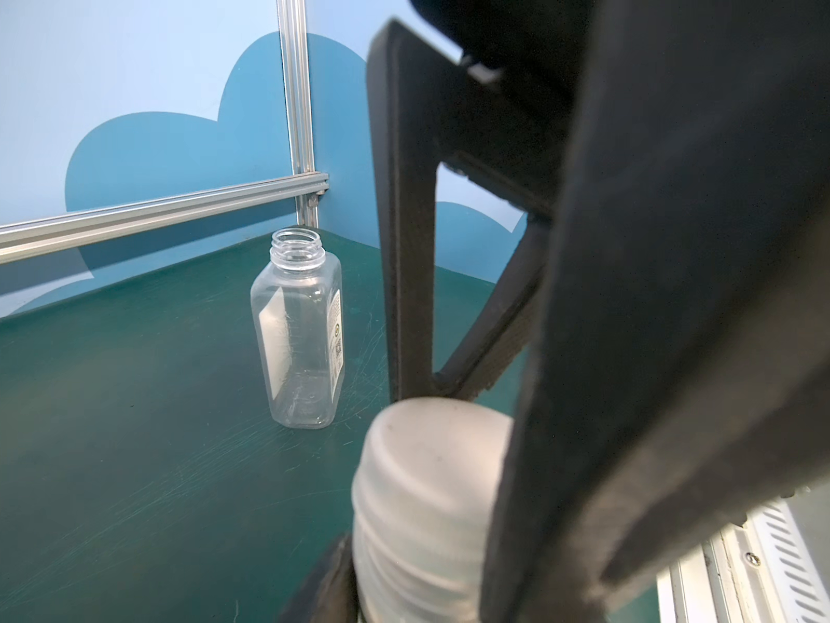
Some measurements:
fingertip-to-bottle @ x=295, y=293 distance - 0.206 metres
